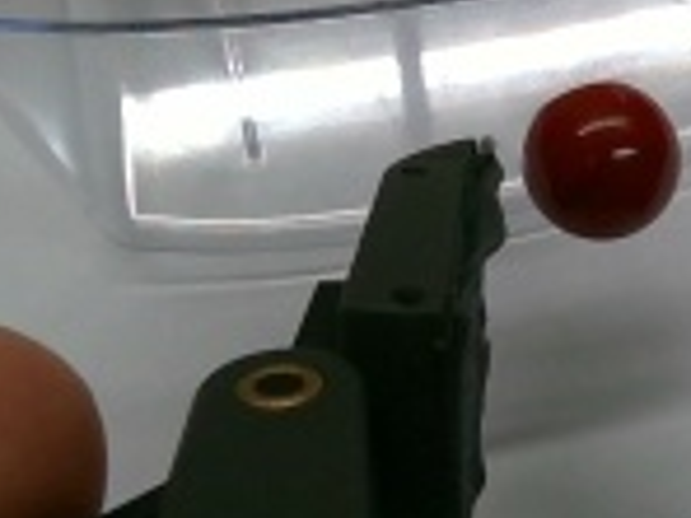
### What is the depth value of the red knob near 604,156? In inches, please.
About 3.8 inches from the camera.

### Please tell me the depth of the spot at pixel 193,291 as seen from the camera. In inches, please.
Roughly 5.8 inches from the viewpoint.

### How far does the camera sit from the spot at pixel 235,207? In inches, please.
It's about 6.0 inches away.

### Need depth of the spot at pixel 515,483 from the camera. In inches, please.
Estimated at 5.0 inches.

